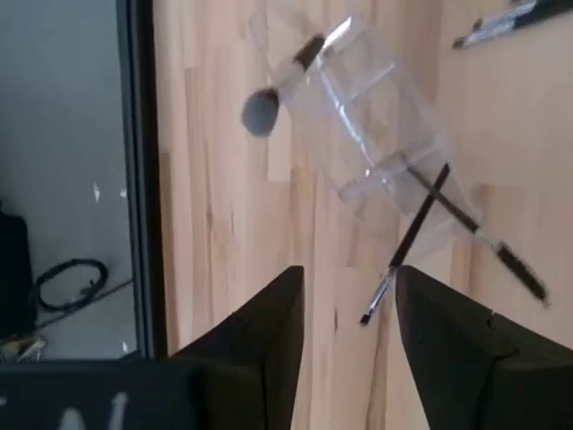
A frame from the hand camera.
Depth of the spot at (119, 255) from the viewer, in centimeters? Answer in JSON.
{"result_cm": 178.1}
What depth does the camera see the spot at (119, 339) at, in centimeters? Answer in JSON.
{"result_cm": 187.0}
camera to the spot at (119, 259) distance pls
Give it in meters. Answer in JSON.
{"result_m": 1.785}
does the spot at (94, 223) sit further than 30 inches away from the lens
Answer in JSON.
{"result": true}
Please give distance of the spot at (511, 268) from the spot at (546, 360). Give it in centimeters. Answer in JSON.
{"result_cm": 24.0}
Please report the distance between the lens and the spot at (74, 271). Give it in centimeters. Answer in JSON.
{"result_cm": 185.6}
